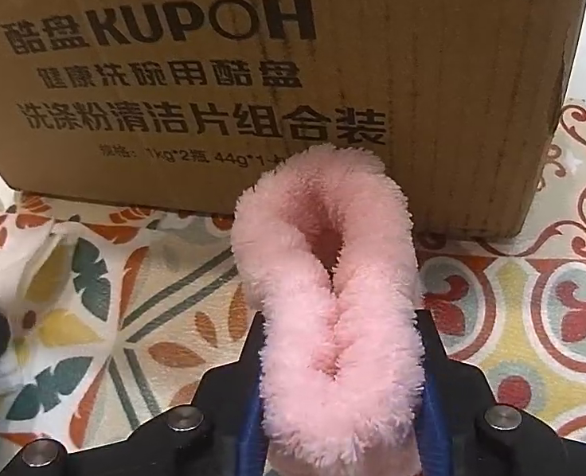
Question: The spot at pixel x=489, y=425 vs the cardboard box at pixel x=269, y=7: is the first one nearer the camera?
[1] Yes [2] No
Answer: [1]

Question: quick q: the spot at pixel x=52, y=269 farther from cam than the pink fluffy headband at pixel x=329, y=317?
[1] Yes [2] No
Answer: [1]

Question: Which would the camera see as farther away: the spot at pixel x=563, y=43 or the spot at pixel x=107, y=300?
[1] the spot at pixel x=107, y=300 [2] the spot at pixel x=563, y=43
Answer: [1]

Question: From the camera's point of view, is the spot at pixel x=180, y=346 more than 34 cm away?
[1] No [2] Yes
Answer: [1]

